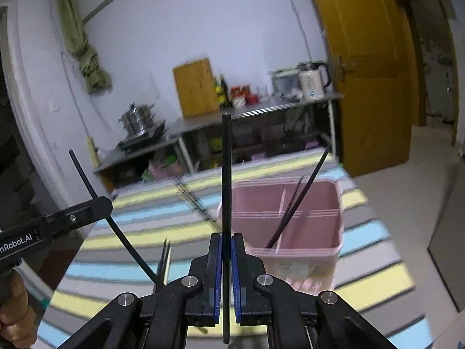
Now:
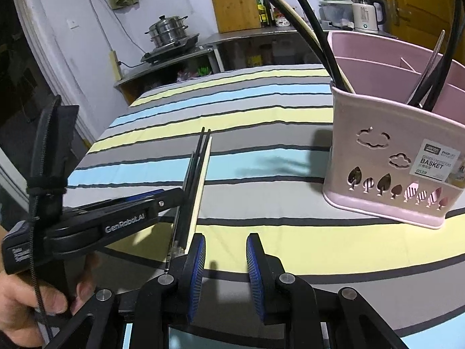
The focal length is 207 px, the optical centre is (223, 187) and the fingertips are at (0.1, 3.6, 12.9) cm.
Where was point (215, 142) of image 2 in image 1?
[174, 252]
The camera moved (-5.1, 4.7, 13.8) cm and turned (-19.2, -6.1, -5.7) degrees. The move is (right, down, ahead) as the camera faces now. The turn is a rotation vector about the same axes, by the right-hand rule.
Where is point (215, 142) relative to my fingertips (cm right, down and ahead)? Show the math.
Match in image 1: (174, 252)
Lens distortion: too large to triangulate
Depth ≈ 28.7 cm
Right of the camera ≈ -1.2 cm
Down from the camera ≈ -6.4 cm
Offset = (right, down, depth) - fingertips = (-1.2, -6.4, 28.7) - (0.1, 3.6, 12.9) = (-1.3, -10.0, 15.8) cm
Between the fingers? no
